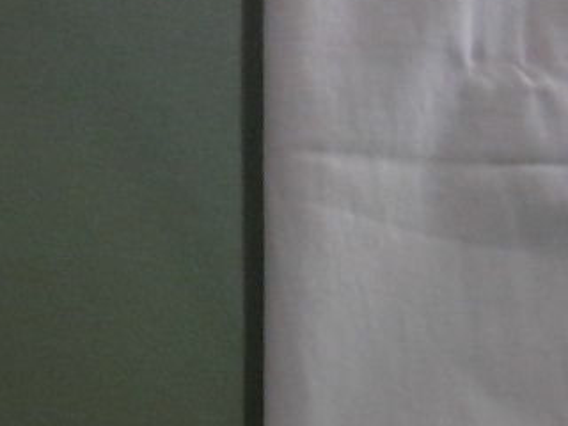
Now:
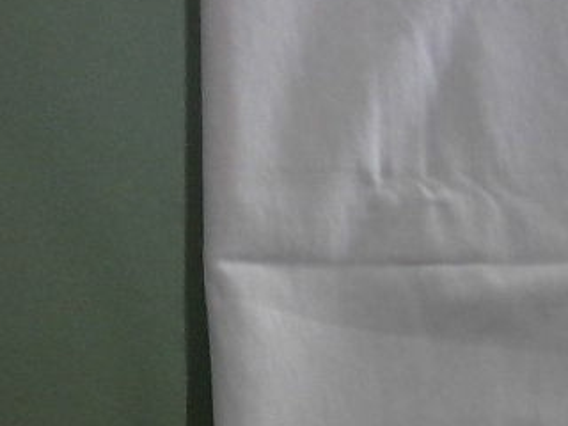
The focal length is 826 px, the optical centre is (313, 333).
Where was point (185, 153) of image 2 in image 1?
[244, 23]
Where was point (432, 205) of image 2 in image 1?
[532, 94]
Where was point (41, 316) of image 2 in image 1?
[73, 208]
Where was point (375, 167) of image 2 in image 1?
[467, 47]
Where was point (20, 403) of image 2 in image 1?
[47, 310]
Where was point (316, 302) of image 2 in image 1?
[397, 203]
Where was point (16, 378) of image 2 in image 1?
[43, 281]
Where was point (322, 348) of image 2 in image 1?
[403, 257]
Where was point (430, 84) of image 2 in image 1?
out of view
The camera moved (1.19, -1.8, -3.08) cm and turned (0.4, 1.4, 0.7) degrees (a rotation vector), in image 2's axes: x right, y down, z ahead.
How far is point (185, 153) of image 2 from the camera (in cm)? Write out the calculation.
Same point in image 1: (244, 23)
Lens distortion: small
With the camera's turn undone = (244, 23) rotated by (-0.4, -1.4, -0.7) degrees = (220, 30)
Shift in y = 30 - 153 = -123 px
Pixels from centre = 30 - 333 = -303 px
Depth = (focal length · move down - pixels from centre · move ahead) / shift = (826 · (-1.8) - (-303) · (-3.08)) / (-123) = (-1486.8 - 933.24) / (-123) = -2420.04 / (-123) = 19.7 cm
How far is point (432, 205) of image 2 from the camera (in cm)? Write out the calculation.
Same point in image 1: (532, 94)
Lens distortion: small
With the camera's turn undone = (532, 94) rotated by (-0.4, -1.4, -0.7) degrees = (507, 99)
Shift in y = 99 - 205 = -106 px
Pixels from centre = 99 - 333 = -234 px
Depth = (focal length · move down - pixels from centre · move ahead) / shift = (826 · (-1.8) - (-234) · (-3.08)) / (-106) = (-1486.8 - 720.72) / (-106) = -2207.52 / (-106) = 20.8 cm
